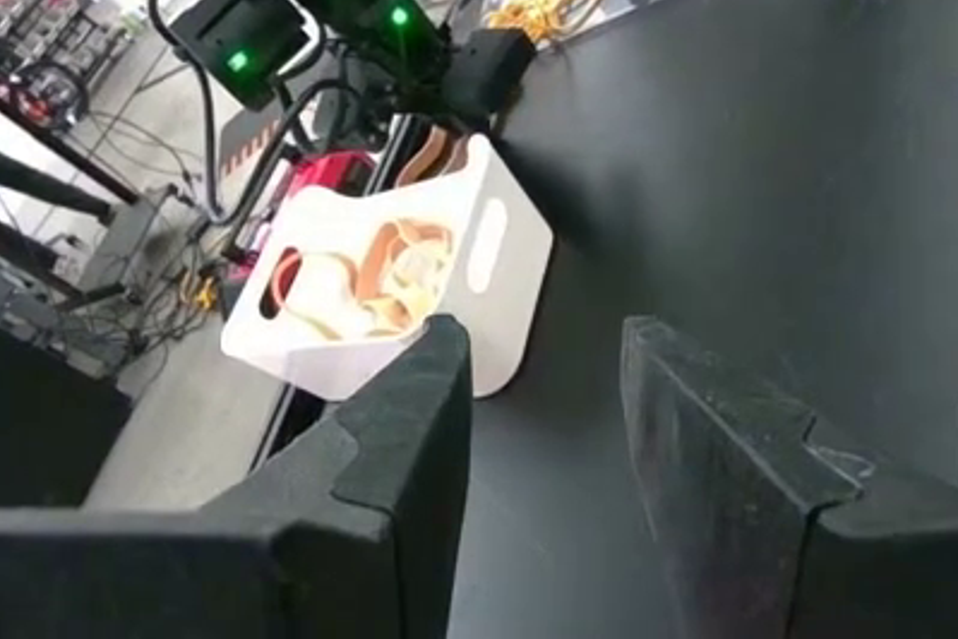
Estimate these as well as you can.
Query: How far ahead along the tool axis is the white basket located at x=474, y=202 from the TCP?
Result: approx. 30.5 cm
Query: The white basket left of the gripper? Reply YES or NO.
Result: YES
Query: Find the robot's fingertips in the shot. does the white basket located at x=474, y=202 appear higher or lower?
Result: higher
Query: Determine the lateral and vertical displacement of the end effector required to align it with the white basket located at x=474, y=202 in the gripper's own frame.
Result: left: 1.3 cm; down: 8.4 cm
